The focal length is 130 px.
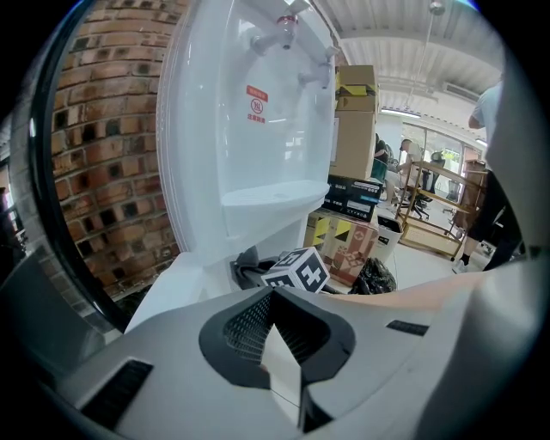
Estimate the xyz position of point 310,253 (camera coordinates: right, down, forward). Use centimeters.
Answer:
(5.3, 5.6, 19.4)

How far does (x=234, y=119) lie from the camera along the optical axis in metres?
0.110

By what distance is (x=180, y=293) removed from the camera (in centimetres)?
8.4

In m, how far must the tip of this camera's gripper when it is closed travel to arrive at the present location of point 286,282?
0.071

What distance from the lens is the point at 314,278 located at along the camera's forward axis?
0.599 ft

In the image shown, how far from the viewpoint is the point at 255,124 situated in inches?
5.22

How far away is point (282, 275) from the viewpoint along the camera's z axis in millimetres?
169

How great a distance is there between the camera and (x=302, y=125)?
207mm

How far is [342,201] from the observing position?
1.426 feet

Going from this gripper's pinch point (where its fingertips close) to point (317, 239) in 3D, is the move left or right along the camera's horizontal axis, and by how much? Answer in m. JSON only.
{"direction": "right", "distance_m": 0.149}

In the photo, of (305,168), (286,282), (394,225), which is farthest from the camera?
(394,225)

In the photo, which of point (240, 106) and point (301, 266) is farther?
point (301, 266)

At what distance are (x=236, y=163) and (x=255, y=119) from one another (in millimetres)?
61

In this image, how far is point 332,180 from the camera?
1.428 feet

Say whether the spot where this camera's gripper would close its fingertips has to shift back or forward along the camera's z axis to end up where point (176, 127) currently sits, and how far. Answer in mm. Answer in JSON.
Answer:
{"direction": "back", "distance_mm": 48}

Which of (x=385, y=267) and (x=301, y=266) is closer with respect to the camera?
(x=301, y=266)

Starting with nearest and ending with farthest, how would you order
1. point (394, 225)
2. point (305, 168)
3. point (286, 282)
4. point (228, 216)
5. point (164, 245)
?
point (228, 216)
point (286, 282)
point (305, 168)
point (164, 245)
point (394, 225)

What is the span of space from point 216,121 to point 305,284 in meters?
0.206

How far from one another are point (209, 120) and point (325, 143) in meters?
0.251

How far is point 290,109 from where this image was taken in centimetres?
16.9

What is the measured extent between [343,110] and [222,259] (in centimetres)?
51.8

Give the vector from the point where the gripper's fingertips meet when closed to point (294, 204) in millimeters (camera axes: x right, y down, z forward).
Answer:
(11, -66, 23)

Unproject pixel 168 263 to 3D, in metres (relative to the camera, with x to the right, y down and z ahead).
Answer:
(-0.404, 0.174, 0.392)

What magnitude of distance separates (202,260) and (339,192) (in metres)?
0.455

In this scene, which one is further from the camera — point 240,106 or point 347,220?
point 347,220

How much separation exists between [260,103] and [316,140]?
0.159m

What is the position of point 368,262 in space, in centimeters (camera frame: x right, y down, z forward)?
(40.4, 20.0, 48.6)
